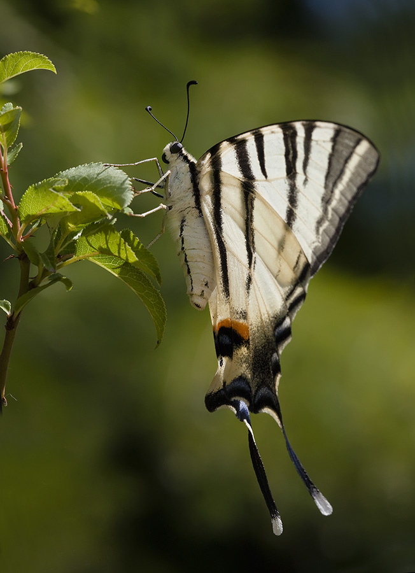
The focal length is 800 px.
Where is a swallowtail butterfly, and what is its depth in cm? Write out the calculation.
Position in the image: (259, 251)
Opposite edges: (272, 127), (275, 531)
Size in the image = sqrt((275 - 272)^2 + (531 - 127)^2) = 404 px
Actual size ≈ 7.9 cm
Depth = focal length * actual size / size in the image = 800 * 7.9 / 404 = 15.6 cm
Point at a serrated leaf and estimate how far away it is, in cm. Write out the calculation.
Position in the image: (137, 288)
Opposite edges: (105, 254), (165, 321)
Size in the image = sqrt((165 - 105)^2 + (321 - 254)^2) = 90 px
Actual size ≈ 1.4 cm
Depth = focal length * actual size / size in the image = 800 * 1.4 / 90 = 12.4 cm
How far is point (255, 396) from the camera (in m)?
0.158
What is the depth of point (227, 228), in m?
0.158
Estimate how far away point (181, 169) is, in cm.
15.5
